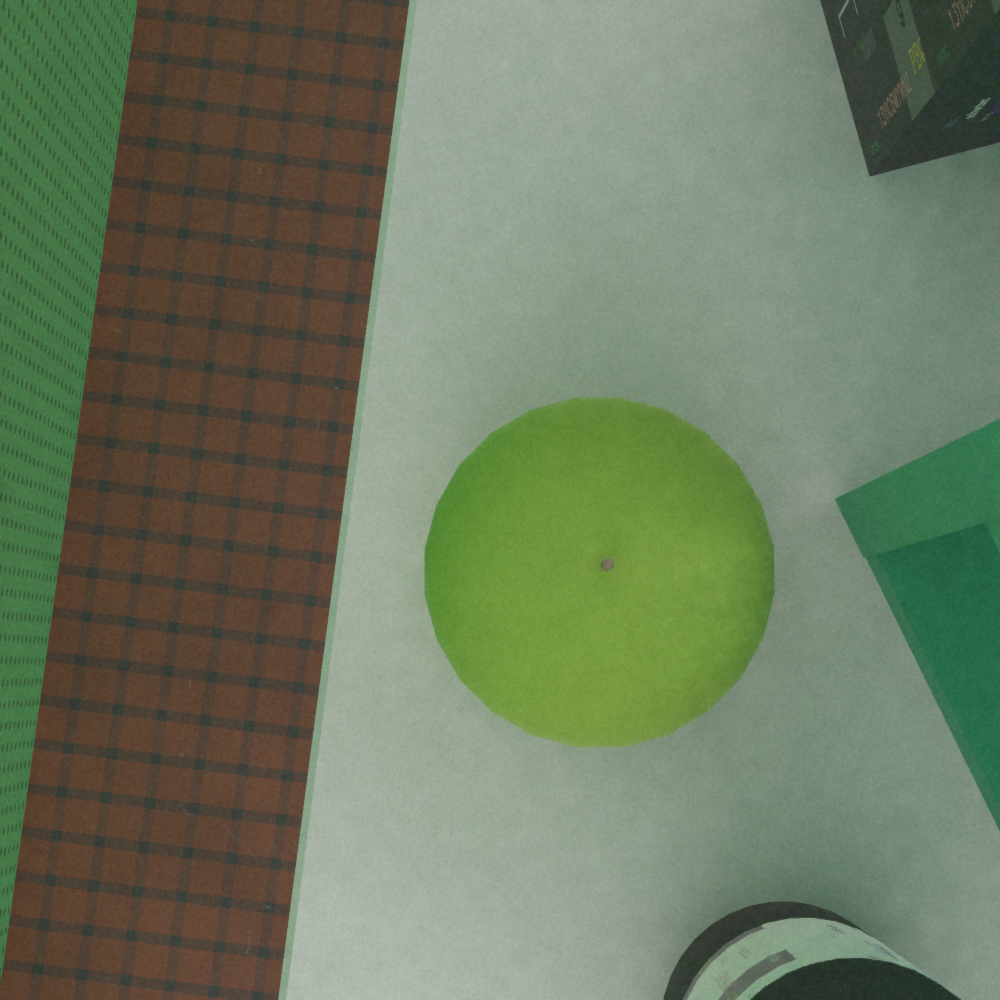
Checking: how far is the surface at [549, 535] from my camera right now? Answer in a sentence.

From the lens, the surface at [549, 535] is about 52.3 centimeters away.

Are the camera and the surface at [802, 852] separated by more than 43 centimeters?

Yep

For my depth test, please say which of the surface at [39, 660] and the surface at [979, 151] is the farther object. Answer in a sentence.

Of the surface at [39, 660] and the surface at [979, 151], the more distant from the viewpoint is the surface at [39, 660].

How do the surface at [646, 678] and the surface at [252, 134] compare, which is closer to the camera? Answer in a sentence.

Of the two, the surface at [646, 678] and the surface at [252, 134], the one nearest the camera is the surface at [646, 678].

Looking at this photo, what's the depth of the surface at [497, 435]? Answer in a sentence.

Along the camera's viewing axis, the surface at [497, 435] is 54.8 centimeters out.

